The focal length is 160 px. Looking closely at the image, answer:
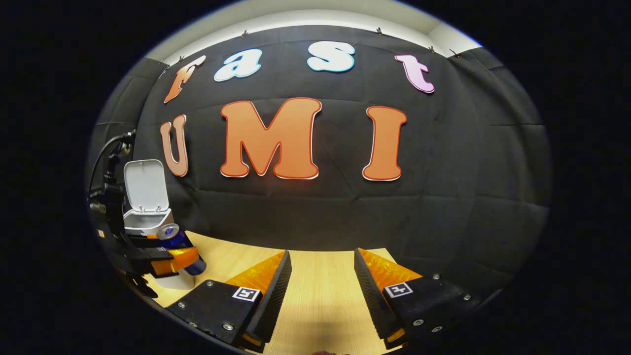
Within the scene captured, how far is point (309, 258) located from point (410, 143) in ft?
1.958

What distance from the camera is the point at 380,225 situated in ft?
1.740

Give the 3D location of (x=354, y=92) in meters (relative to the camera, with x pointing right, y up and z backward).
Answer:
(0.128, 0.333, -0.430)

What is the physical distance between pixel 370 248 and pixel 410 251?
0.217 metres

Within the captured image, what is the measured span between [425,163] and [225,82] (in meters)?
0.855

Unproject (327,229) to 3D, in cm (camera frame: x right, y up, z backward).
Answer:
(4.0, -19.0, -53.6)

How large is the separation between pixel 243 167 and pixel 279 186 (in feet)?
0.448

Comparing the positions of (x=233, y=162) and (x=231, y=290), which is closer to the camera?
(x=231, y=290)

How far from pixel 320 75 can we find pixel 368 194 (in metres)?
0.490

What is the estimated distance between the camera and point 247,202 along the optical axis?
50.7 centimetres

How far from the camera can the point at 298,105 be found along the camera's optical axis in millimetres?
427

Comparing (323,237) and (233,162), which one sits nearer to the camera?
(233,162)

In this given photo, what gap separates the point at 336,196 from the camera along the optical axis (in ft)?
1.629

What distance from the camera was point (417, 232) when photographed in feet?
1.771

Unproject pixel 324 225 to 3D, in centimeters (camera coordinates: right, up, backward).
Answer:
(2.9, -17.1, -53.0)

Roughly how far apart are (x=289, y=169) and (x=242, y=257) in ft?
1.377

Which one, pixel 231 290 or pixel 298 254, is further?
pixel 298 254

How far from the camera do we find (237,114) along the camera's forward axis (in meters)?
0.432

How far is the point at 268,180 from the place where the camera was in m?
0.481

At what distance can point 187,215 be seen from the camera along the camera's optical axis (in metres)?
0.536

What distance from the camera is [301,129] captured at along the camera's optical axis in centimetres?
44.1
